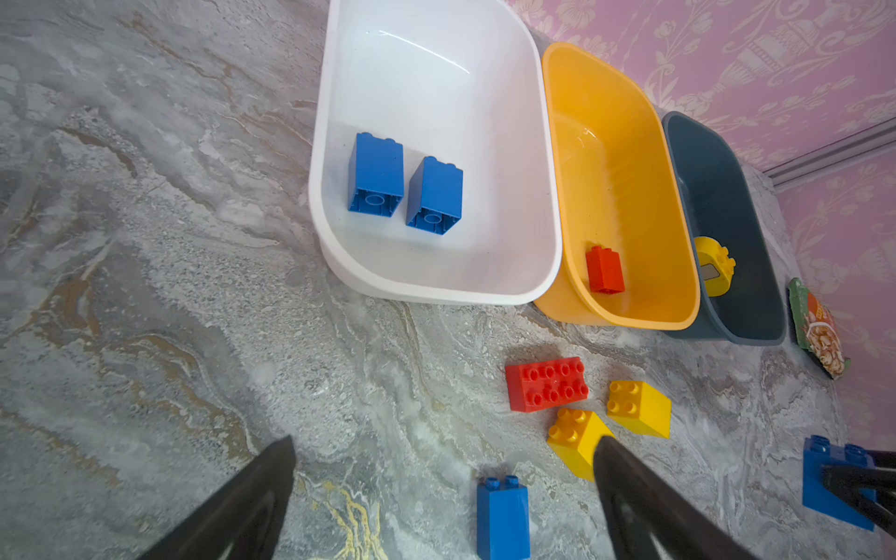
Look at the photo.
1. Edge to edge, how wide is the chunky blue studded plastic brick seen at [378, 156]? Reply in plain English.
For the chunky blue studded plastic brick seen at [378, 156], the width is 3.5 cm.
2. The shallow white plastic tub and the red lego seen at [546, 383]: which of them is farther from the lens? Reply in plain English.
Of the pair the shallow white plastic tub and the red lego seen at [546, 383], the one farther out is the shallow white plastic tub.
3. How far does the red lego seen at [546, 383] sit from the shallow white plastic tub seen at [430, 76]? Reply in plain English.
The distance of the shallow white plastic tub seen at [430, 76] from the red lego seen at [546, 383] is about 26.7 cm.
